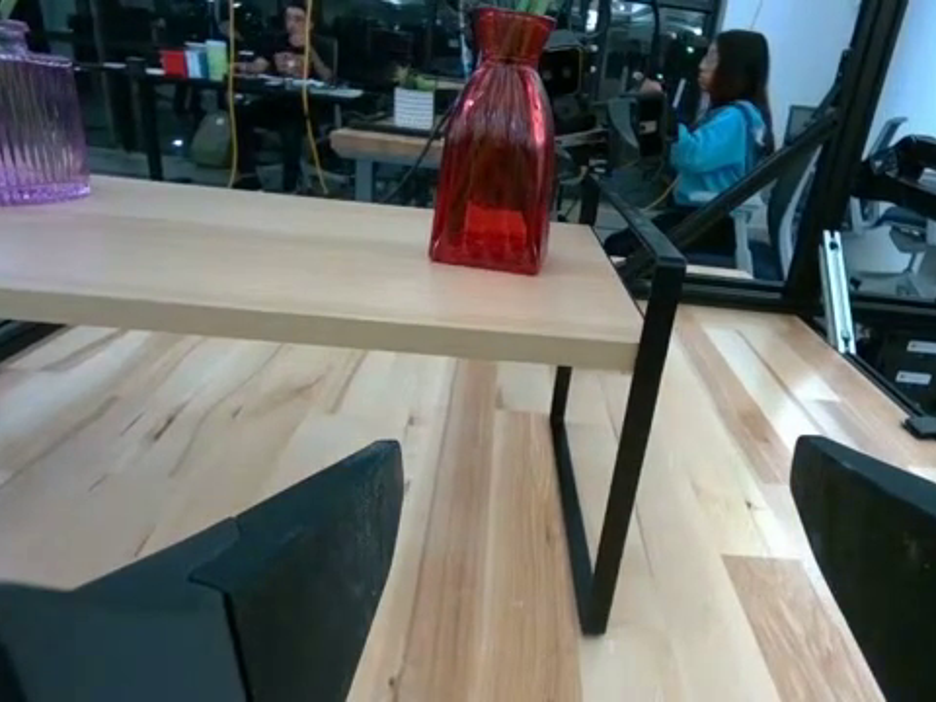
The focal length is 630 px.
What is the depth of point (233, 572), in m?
0.062
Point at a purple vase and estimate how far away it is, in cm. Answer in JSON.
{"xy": [2, 143], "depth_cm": 29.1}
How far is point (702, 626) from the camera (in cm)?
30.5
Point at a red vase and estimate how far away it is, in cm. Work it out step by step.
Pixel: (496, 176)
Edges: (447, 133), (553, 147)
Size in the image = sqrt((553 - 447)^2 + (147 - 133)^2) = 107 px
Physical size: about 4.8 cm
Depth = focal length * physical size / size in the image = 630 * 4.8 / 107 = 28.3 cm
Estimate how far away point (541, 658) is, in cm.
27.6
